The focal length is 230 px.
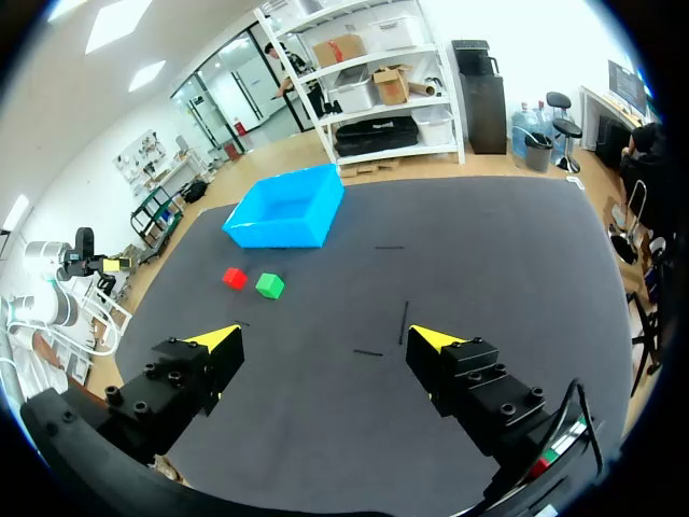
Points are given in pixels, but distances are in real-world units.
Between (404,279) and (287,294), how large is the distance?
0.605 ft

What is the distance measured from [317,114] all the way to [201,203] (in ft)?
8.009

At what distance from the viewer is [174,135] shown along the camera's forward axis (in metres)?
3.584

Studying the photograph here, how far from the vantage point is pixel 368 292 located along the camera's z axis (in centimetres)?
31.1

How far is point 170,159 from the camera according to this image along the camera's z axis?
3.617 meters

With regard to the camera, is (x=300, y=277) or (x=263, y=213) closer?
(x=300, y=277)

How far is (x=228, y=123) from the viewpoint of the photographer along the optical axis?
3.638 metres

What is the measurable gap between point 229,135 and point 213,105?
79.0 centimetres

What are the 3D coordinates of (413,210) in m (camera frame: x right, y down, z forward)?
(0.142, -0.072, 0.378)

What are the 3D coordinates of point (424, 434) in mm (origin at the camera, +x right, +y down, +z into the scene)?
(95, 189, 164)

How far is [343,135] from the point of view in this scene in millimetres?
1826

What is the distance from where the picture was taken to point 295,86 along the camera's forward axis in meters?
1.457

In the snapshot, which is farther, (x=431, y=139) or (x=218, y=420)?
(x=431, y=139)

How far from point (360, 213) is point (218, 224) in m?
0.466

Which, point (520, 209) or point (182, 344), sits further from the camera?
point (520, 209)

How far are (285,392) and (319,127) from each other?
1.894 m

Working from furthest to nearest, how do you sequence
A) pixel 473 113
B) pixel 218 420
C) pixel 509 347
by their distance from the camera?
1. pixel 473 113
2. pixel 218 420
3. pixel 509 347

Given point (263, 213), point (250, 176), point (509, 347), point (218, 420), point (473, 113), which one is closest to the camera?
point (509, 347)

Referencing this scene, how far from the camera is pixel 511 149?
1.409 m

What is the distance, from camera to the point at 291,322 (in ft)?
1.067

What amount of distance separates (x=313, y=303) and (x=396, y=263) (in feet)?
0.444

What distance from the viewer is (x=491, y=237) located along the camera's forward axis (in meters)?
0.281

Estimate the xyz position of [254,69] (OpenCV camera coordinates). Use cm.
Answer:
(-133.5, -311.2, 279.8)
